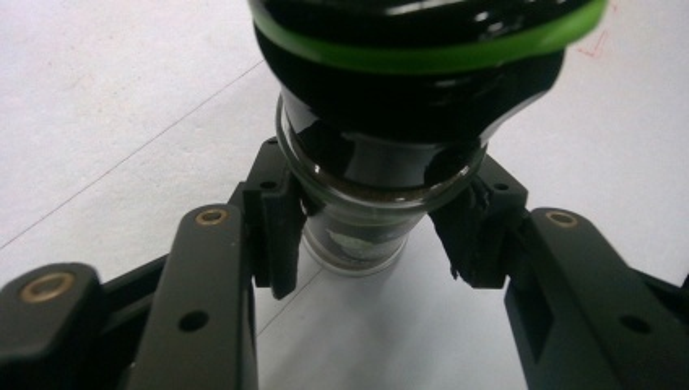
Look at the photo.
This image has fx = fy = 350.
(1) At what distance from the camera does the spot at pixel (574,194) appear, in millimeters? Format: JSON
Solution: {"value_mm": 153}
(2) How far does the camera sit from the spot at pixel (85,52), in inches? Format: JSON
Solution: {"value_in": 6.7}
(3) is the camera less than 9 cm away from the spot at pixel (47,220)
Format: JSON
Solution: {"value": false}
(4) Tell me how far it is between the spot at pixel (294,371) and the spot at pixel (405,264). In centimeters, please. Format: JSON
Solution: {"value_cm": 5.6}
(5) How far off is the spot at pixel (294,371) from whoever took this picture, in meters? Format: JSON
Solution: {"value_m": 0.122}
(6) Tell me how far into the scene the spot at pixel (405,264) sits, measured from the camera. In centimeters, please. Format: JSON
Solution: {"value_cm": 13.8}
